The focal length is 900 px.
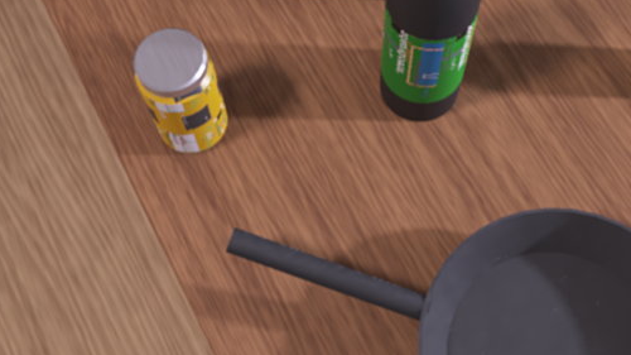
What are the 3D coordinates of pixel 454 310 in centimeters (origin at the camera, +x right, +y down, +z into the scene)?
(12.0, 11.4, 77.0)

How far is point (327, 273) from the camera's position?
72.9 cm

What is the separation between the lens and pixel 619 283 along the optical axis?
77.4cm

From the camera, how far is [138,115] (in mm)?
854

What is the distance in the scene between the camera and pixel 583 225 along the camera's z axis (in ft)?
2.502

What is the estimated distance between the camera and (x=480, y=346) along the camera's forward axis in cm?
75.8

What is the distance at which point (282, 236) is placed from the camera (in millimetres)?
805

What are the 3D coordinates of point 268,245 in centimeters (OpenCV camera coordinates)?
(-3.8, 5.5, 72.9)

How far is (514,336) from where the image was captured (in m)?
0.760

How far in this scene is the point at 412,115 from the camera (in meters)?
0.832

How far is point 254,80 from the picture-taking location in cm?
86.4

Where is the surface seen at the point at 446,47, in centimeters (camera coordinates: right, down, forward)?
(10.5, -10.5, 71.5)
